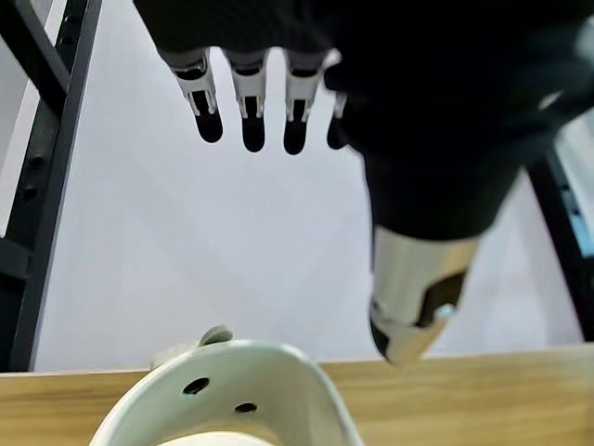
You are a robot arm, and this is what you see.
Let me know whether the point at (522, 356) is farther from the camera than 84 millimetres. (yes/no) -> yes
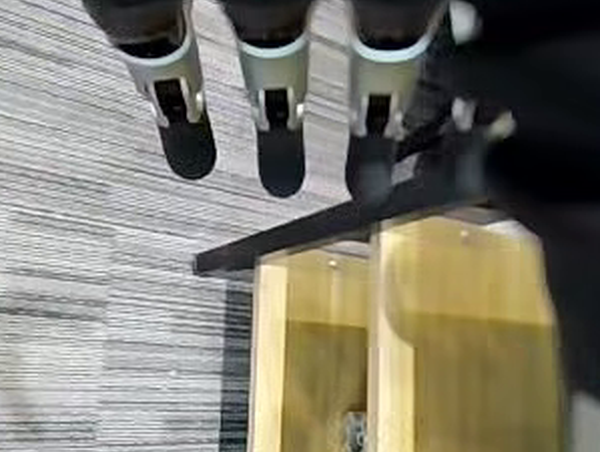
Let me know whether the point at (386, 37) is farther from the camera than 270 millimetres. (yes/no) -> no
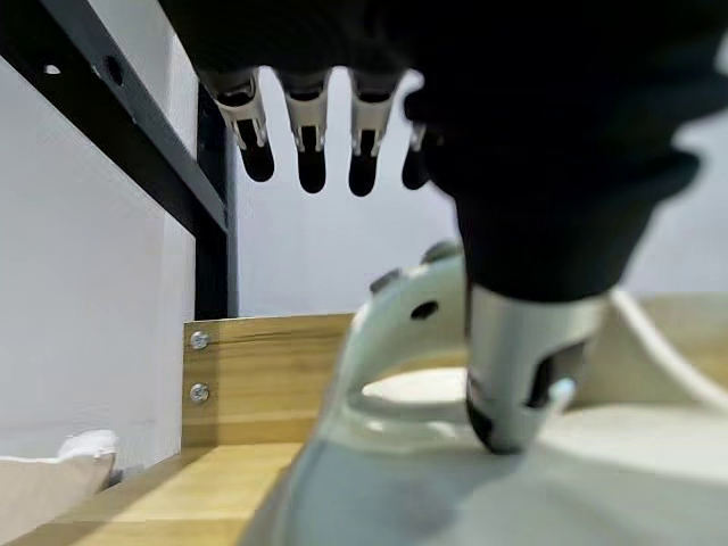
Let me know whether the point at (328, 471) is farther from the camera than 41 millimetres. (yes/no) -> yes
